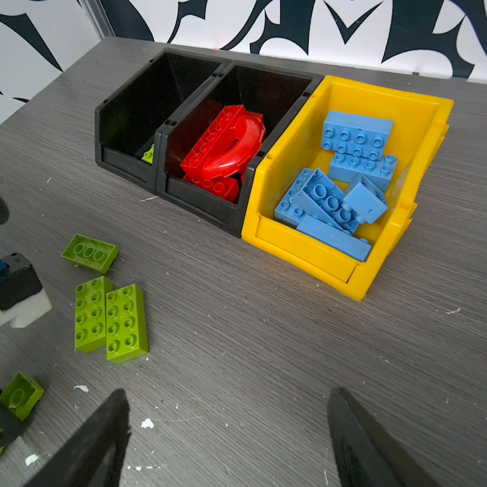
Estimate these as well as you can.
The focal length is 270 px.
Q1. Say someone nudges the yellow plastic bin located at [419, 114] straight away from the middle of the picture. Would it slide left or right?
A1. right

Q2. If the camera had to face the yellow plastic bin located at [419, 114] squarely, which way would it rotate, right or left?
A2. right

